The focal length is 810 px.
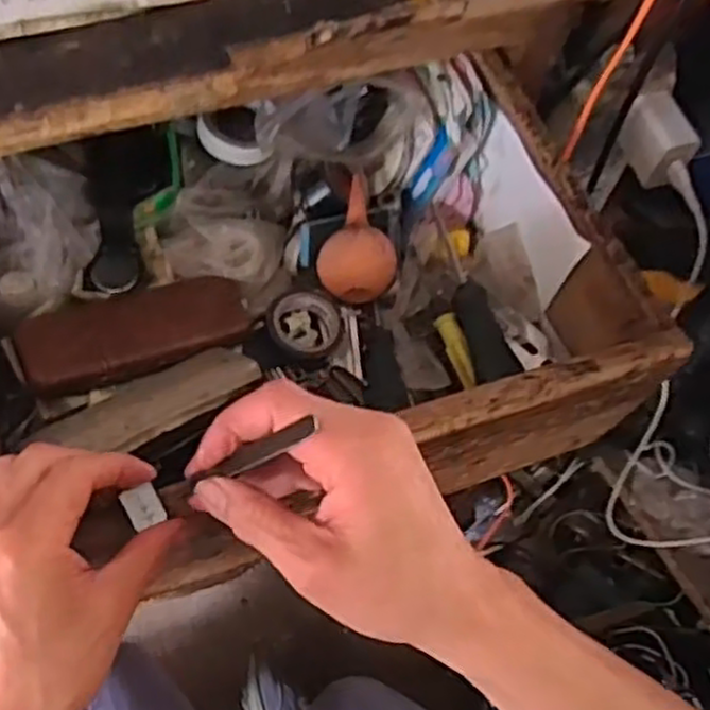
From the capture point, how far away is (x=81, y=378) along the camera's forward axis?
0.482 meters

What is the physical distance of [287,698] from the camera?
927mm

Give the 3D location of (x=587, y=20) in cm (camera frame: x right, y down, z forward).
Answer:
(14.7, -21.7, 62.0)

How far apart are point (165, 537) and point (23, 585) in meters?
0.076

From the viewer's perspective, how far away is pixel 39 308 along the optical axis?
1.631ft

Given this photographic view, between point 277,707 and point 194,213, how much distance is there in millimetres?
633

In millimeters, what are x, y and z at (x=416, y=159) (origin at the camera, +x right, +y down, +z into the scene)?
(36, -132, 615)

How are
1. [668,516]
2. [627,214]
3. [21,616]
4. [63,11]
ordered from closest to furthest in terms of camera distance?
[21,616], [63,11], [668,516], [627,214]

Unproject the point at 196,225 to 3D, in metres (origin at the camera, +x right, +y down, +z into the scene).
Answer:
(-0.109, -0.083, 0.545)

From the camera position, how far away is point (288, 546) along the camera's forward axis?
0.317 m

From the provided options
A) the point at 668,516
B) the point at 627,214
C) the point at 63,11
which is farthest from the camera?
the point at 627,214

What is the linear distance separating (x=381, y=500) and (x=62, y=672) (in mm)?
150

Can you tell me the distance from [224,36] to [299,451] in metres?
0.231

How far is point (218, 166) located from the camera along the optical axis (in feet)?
1.935

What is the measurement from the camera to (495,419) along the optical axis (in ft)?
1.450

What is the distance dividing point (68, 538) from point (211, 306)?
0.228 meters

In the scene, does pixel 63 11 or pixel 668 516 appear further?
pixel 668 516

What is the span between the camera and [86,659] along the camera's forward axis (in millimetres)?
313

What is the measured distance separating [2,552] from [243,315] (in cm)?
25.9

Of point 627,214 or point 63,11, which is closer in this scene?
point 63,11

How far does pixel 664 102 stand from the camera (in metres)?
0.634

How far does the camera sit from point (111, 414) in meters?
0.452
